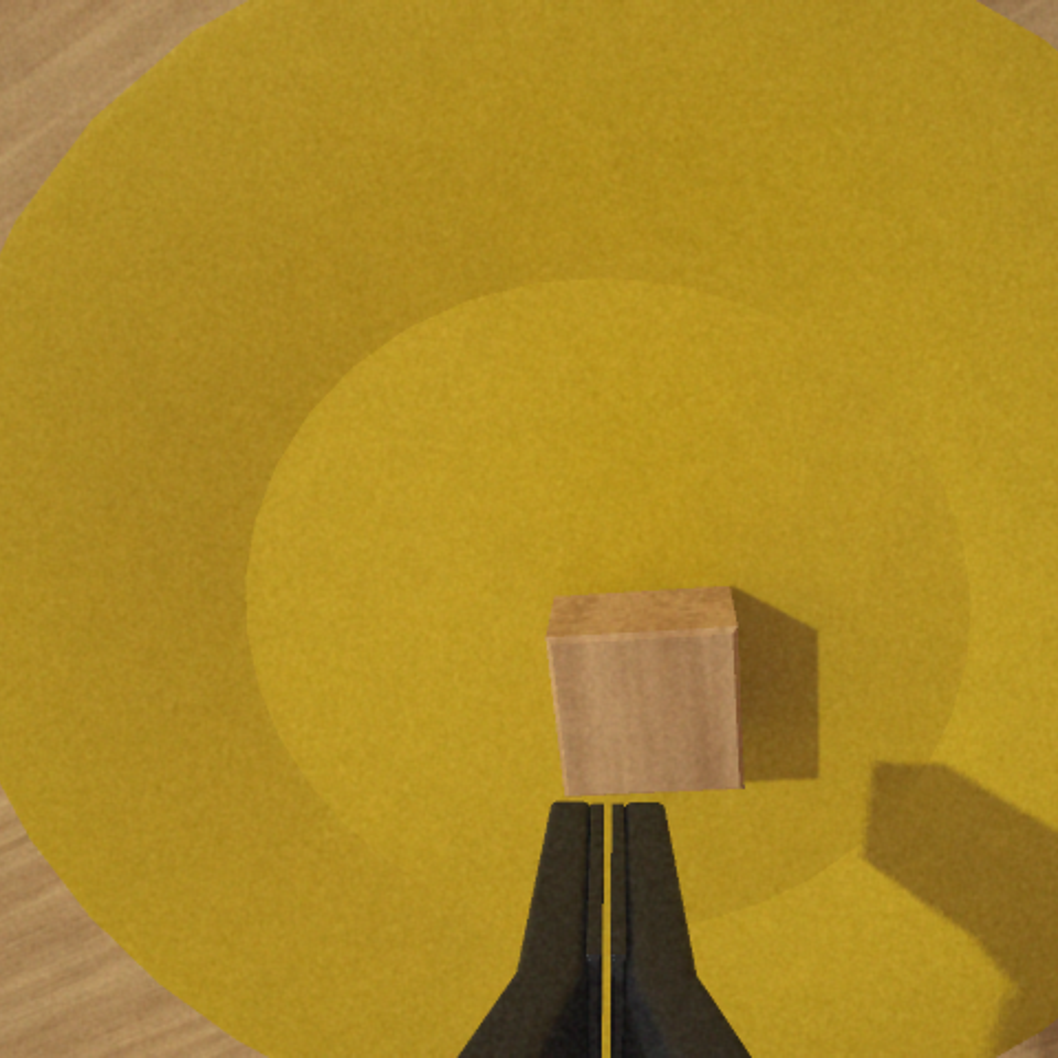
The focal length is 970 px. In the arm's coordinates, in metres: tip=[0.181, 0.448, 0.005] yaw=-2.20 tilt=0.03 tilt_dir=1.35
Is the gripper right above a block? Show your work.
Block: pixel (646, 691)
Where the gripper would land: (615, 712)
Error right in the image ≈ 0.006 m
Error up in the image ≈ 0.006 m
Image right, in the arm's axes = (cos(yaw), sin(yaw)) = (cos(-2.20), sin(-2.20)) = (-0.589, -0.808)
Image up, in the arm's axes = (-sin(yaw), cos(yaw)) = (0.808, -0.589)
Move = error right · image right + error up · image up = 0.006 · (-0.589, -0.808) + 0.006 · (0.808, -0.589) = (0.001, -0.008) m
Goal = tip + move = (0.181, 0.448) + (0.001, -0.008) = (0.182, 0.440) m
Distance to move = √(0.001² + (-0.008)²) = 0.008 m
Lined up (within 0.02 m)? 0.008 < 0.02, so yes
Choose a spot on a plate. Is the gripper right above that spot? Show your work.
Plate: pixel (620, 386)
Where the gripper would land: (615, 712)
Error right in the image ≈ 0.000 m
Error up in the image ≈ 0.056 m
Image right, in the arm's axes = (cos(yaw), sin(yaw)) = (cos(-2.20), sin(-2.20)) = (-0.589, -0.808)
Image up, in the arm's axes = (-sin(yaw), cos(yaw)) = (0.808, -0.589)
Move = error right · image right + error up · image up = 0.000 · (-0.589, -0.808) + 0.056 · (0.808, -0.589) = (0.045, -0.033) m
Goal = tip + move = (0.181, 0.448) + (0.045, -0.033) = (0.226, 0.415) m
Distance to move = √(0.045² + (-0.033)²) = 0.056 m
Lined up (within 0.02 m)? 0.056 ≥ 0.02, so no
